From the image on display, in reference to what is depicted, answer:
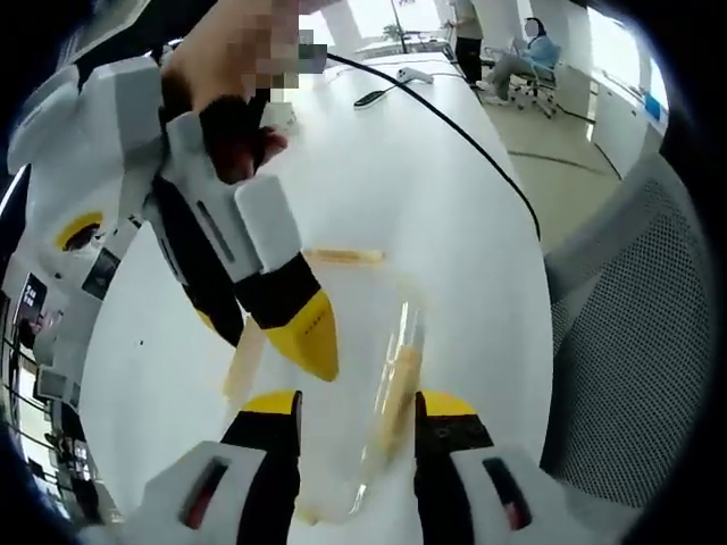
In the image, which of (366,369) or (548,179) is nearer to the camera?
(366,369)

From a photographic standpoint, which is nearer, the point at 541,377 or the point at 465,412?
the point at 465,412

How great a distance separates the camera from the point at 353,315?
0.225 m

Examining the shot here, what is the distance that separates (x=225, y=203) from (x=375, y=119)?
0.487m

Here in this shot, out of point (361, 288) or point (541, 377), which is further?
point (361, 288)

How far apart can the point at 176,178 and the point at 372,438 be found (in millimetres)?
208

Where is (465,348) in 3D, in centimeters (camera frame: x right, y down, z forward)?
(8.7, 5.6, 18.2)

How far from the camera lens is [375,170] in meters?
0.329

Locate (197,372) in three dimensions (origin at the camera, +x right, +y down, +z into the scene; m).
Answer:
(-0.209, 0.118, 0.239)

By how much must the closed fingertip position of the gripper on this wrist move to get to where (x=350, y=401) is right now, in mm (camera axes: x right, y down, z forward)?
(-6, 51, 60)

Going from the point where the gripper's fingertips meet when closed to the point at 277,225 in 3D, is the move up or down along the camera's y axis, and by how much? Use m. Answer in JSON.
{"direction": "up", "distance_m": 0.070}

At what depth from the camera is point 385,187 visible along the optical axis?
303mm

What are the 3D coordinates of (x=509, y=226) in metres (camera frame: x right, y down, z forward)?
(0.164, -0.060, 0.225)

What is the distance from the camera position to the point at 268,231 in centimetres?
7.8

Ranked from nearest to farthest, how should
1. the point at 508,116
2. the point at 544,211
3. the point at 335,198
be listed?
the point at 335,198 < the point at 544,211 < the point at 508,116

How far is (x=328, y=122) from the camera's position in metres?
0.490

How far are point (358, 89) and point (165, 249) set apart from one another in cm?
79.5

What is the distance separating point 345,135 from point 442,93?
309 millimetres

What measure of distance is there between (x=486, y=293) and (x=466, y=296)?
2.0 cm

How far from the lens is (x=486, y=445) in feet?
0.179

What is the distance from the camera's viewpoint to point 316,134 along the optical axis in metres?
0.462

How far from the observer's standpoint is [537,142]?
136.6 cm

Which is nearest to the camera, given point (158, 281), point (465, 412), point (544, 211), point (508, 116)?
point (465, 412)

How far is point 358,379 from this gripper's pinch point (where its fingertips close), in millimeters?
77

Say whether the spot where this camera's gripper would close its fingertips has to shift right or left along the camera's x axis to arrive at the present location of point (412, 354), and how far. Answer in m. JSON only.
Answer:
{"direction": "right", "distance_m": 0.046}

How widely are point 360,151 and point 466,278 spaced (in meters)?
0.287

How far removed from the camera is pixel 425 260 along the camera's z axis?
233 mm
